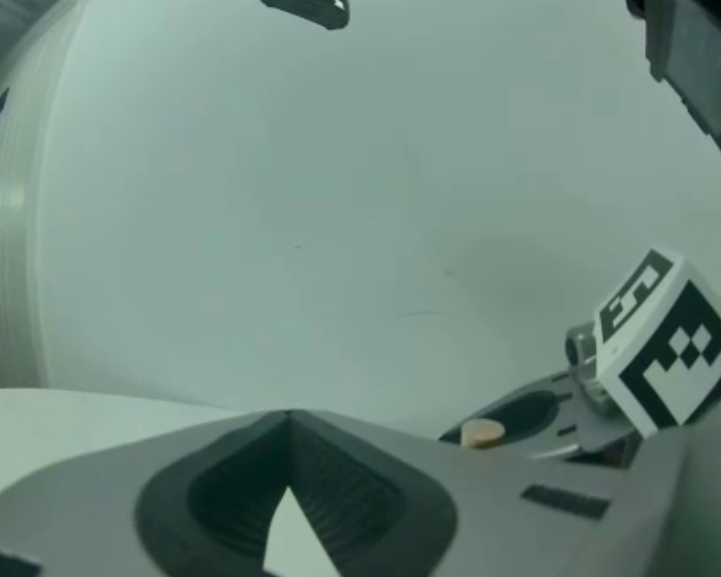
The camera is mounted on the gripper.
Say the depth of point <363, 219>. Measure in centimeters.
roughly 29.8 cm
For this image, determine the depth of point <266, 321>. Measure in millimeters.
roughly 315 mm
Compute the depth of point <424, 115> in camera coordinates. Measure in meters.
roughly 0.279 m
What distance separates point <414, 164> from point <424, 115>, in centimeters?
roughly 6.1 cm
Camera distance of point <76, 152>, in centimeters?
roughly 25.8 cm
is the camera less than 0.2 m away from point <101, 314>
no
